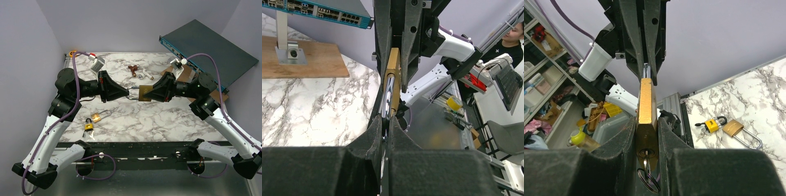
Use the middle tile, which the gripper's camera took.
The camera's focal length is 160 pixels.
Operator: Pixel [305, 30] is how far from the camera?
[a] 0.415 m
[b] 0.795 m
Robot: [b]
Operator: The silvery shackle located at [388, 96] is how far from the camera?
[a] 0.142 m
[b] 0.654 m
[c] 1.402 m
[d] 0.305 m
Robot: [a]
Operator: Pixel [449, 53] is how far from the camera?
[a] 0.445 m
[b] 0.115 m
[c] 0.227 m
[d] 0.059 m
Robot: [a]
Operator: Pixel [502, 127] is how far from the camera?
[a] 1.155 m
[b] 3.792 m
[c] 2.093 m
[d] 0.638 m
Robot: [c]
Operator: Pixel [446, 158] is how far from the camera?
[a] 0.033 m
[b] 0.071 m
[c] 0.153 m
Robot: [a]
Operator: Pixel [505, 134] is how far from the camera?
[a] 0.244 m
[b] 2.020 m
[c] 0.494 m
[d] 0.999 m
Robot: [b]
